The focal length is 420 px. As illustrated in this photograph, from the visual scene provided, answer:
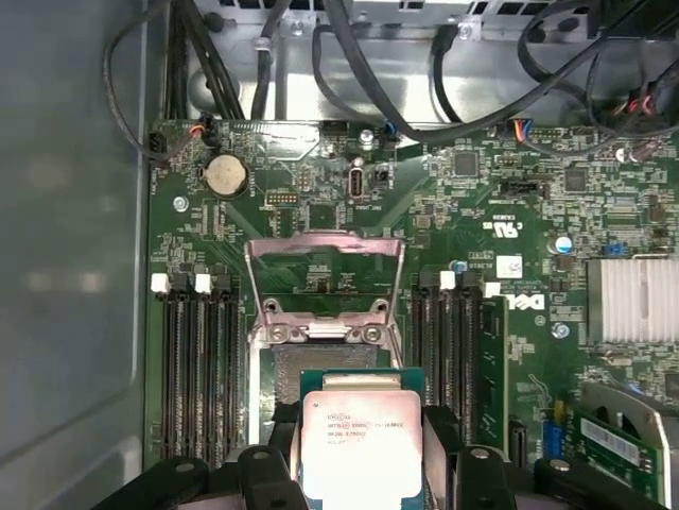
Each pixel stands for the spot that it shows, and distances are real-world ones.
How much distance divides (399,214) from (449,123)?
0.05 m

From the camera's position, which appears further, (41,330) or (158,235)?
(158,235)

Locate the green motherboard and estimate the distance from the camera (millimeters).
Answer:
(509,214), 219 millimeters

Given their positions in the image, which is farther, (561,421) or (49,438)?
(561,421)

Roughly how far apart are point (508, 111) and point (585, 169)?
5.3 centimetres

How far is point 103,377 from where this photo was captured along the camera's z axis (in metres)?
0.18

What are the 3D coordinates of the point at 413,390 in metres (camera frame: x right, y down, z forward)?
(0.026, 0.046, 0.149)

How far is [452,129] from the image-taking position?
21.1 cm

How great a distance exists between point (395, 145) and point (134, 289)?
15.0cm

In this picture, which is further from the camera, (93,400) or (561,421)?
(561,421)

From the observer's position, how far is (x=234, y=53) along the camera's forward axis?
237mm

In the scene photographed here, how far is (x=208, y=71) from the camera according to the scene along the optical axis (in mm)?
227

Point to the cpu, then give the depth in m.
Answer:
[359,451], 0.144 m

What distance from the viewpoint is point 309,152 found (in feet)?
0.72

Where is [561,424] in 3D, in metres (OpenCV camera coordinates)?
(0.109, 0.080, 0.203)

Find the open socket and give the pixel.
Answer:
(319, 367)

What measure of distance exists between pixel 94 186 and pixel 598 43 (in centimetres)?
24.1

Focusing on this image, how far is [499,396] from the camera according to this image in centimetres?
18.6

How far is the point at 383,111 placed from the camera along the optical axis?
0.597 ft

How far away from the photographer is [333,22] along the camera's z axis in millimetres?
151
